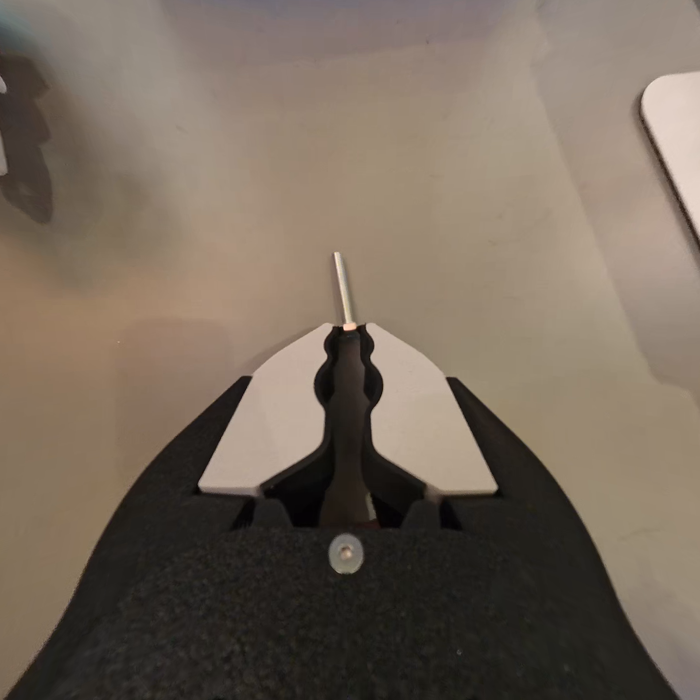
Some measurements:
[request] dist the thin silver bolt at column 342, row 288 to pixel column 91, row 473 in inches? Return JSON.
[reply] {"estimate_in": 5.4}
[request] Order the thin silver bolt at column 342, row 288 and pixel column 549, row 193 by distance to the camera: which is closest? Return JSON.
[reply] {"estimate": "thin silver bolt at column 342, row 288"}
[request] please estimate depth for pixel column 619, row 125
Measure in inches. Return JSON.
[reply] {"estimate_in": 7.6}
